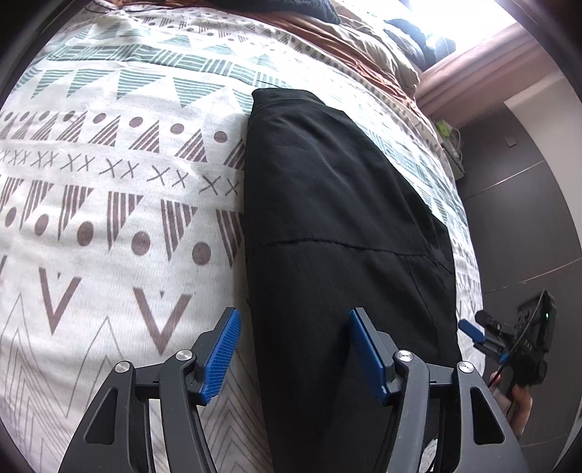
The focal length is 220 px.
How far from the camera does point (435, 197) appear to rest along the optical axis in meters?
0.468

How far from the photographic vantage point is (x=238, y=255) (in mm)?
161

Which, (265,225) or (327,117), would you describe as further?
(327,117)

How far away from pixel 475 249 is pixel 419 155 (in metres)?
1.156

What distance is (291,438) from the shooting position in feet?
0.304

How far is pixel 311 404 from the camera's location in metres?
0.098

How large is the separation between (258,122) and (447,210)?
570mm

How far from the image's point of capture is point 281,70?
29.4cm

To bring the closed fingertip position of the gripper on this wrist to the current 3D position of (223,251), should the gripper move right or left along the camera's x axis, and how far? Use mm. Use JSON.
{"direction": "left", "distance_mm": 49}

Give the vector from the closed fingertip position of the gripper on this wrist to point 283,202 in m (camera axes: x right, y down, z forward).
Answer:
(-0.005, -0.065, 0.000)

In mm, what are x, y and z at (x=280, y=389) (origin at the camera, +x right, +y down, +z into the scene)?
(-6, 72, 103)

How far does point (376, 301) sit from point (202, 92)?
10.65 inches

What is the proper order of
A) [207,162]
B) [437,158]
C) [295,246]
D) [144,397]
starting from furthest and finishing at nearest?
1. [437,158]
2. [207,162]
3. [295,246]
4. [144,397]

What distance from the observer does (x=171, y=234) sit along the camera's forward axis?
0.456 ft

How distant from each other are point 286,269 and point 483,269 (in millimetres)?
1607

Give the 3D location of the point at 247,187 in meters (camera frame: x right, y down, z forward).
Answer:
(-0.031, -0.045, 0.148)

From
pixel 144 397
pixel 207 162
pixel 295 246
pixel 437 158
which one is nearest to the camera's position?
pixel 144 397

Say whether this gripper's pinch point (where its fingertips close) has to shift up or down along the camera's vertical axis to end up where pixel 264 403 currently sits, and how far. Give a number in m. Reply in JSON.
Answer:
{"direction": "down", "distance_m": 0.053}

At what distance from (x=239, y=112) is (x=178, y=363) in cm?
24.2

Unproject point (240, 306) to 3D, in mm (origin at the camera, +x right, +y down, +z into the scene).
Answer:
(-36, 38, 150)

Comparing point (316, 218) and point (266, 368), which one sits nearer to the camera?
point (266, 368)

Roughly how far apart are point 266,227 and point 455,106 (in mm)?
1815

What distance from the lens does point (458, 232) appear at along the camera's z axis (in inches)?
19.94

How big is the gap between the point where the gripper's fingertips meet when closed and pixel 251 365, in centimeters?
5.2

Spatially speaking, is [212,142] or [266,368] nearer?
[266,368]

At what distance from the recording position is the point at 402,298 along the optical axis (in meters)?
0.145

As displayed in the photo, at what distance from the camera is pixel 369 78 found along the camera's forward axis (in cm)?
52.3
